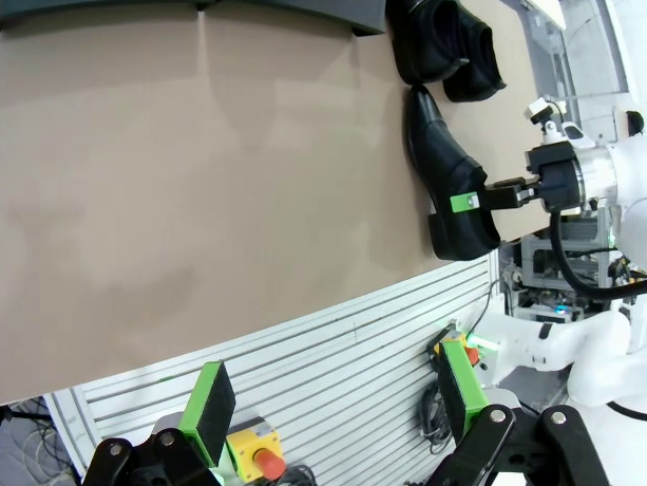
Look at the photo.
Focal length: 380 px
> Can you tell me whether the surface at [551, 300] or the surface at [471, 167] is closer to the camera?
the surface at [471, 167]
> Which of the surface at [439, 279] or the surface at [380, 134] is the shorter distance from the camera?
the surface at [380, 134]
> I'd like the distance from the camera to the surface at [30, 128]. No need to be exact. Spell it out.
two hundred seventy millimetres
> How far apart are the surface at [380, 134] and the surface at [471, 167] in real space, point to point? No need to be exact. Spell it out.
one hundred thirty-seven millimetres
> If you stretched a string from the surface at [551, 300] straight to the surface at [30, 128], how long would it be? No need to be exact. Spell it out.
three thousand sixty millimetres
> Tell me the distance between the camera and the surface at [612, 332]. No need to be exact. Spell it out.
six hundred forty-four millimetres
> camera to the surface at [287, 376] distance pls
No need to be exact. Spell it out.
six hundred eleven millimetres
